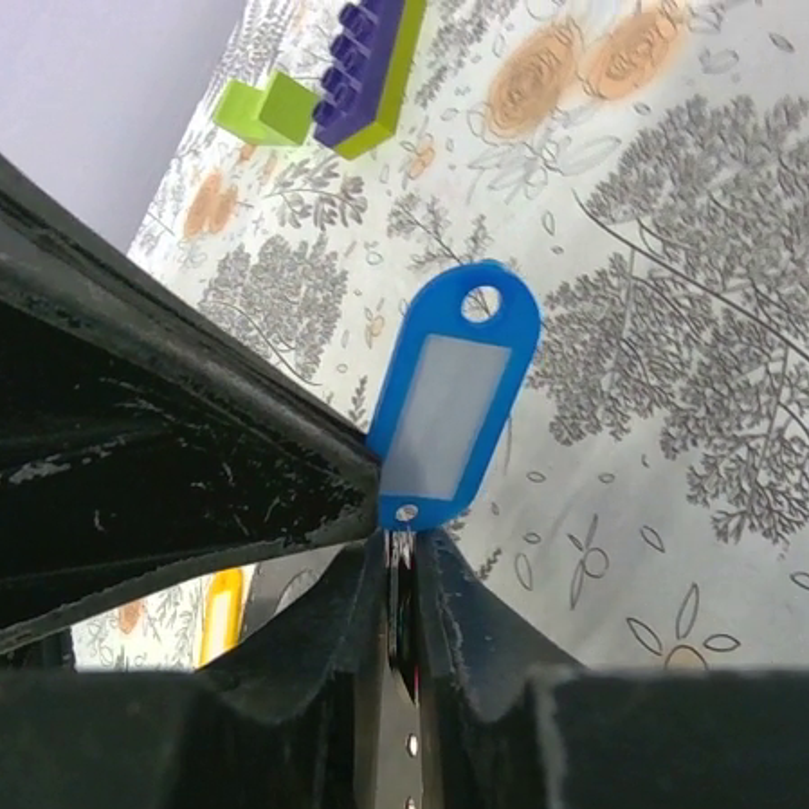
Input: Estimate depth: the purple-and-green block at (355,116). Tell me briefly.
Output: About 304 millimetres from the camera.
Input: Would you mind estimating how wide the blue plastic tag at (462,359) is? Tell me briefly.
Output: Maybe 21 millimetres.
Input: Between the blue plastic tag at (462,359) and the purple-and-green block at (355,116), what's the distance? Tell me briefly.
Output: It's about 220 millimetres.
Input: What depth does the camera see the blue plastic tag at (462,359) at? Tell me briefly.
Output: It's 118 millimetres away.
